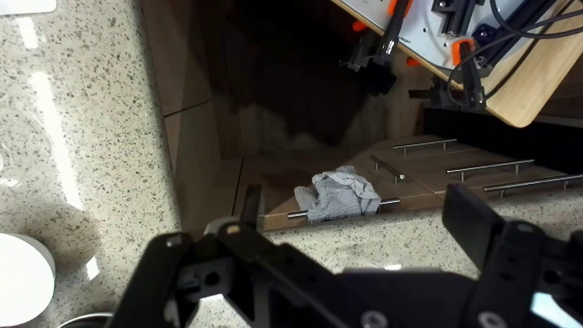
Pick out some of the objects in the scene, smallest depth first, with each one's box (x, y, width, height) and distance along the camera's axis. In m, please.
1. white plastic object: [0, 234, 55, 93], 0.403 m
2. gray cloth towel: [294, 166, 87, 58], 0.584 m

